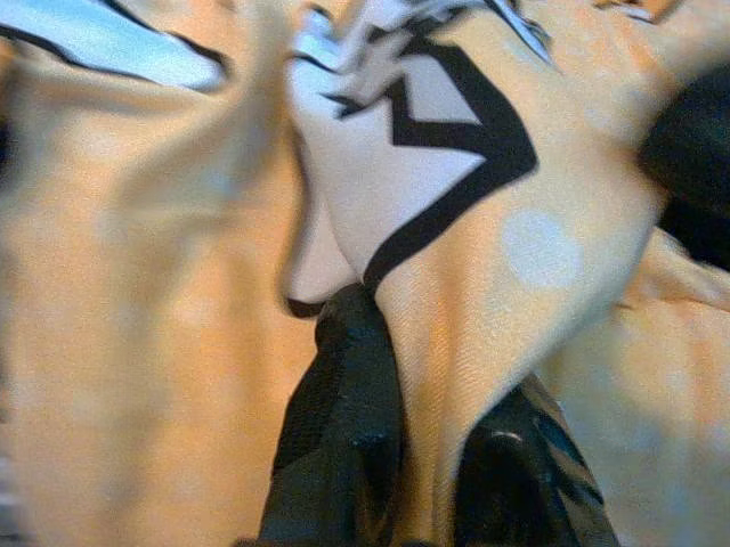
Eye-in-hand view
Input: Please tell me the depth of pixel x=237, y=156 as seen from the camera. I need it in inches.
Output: Roughly 7 inches.
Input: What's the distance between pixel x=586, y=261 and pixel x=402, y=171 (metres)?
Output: 0.04 metres or so.
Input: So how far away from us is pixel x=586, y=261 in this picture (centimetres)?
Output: 7 centimetres or so.
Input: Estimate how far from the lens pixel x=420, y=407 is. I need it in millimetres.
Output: About 65 millimetres from the camera.
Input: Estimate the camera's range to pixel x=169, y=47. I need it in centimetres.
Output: Close to 20 centimetres.
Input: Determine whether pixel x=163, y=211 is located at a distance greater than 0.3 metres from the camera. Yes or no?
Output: no
